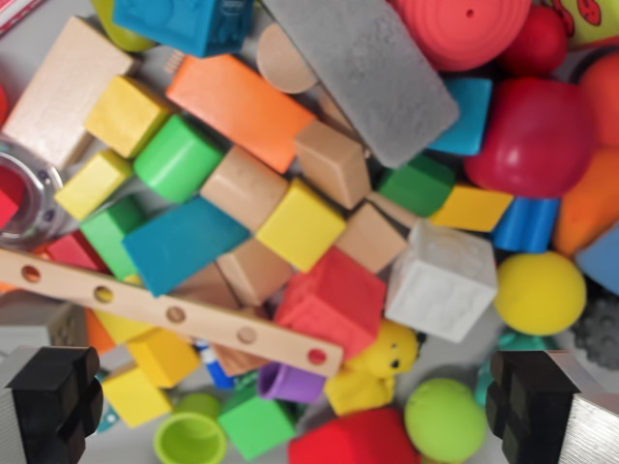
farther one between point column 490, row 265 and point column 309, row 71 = point column 490, row 265
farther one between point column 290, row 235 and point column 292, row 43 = point column 290, row 235
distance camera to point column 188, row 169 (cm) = 31.5
